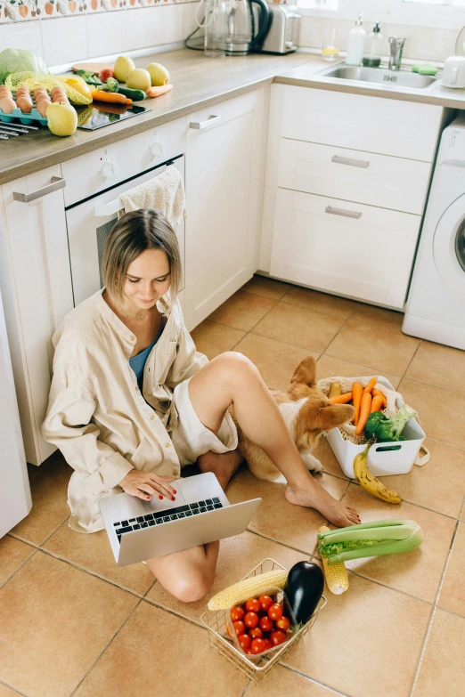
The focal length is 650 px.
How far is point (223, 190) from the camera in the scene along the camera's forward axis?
2338mm

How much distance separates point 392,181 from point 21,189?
4.85ft

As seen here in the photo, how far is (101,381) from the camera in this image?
1523mm

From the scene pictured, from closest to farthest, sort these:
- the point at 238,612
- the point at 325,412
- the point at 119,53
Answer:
the point at 238,612 → the point at 325,412 → the point at 119,53

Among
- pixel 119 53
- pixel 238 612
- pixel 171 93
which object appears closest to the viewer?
pixel 238 612

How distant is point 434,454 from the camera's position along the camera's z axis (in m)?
1.99

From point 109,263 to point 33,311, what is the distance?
218mm

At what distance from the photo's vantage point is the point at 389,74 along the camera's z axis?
8.86 ft

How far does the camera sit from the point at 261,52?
2.84 m

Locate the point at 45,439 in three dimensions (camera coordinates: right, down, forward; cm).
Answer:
(-45, 22, 158)

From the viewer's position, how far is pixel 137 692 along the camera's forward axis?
131 centimetres

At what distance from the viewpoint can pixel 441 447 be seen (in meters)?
2.02

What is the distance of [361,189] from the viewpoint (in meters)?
2.46

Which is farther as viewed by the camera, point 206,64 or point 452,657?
point 206,64

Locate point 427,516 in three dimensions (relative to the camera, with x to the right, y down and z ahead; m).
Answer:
(0.53, 0.46, 1.77)

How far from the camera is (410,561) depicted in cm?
163

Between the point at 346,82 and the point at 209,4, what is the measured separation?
29.9 inches

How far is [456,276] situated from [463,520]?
3.13 ft

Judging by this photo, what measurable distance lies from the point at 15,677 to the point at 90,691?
157 millimetres

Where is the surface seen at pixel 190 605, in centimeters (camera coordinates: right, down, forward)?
(-10, 59, 149)

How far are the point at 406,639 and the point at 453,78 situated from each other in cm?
188

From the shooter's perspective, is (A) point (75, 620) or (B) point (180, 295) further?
(B) point (180, 295)
